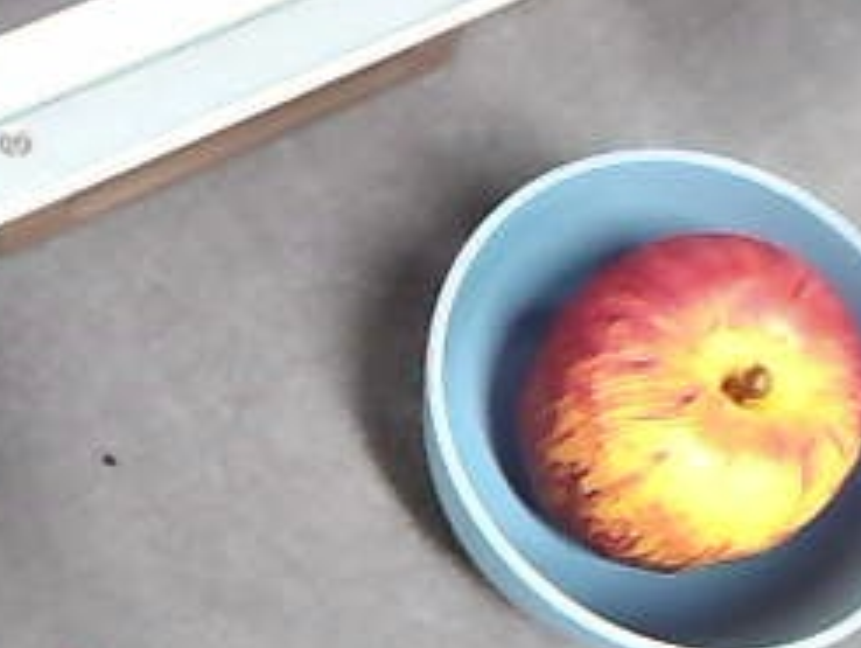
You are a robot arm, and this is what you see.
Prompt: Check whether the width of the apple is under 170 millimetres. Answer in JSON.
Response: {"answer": true}

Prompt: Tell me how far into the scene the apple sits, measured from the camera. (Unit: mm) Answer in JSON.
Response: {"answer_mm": 335}

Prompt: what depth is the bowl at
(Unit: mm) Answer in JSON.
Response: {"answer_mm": 359}

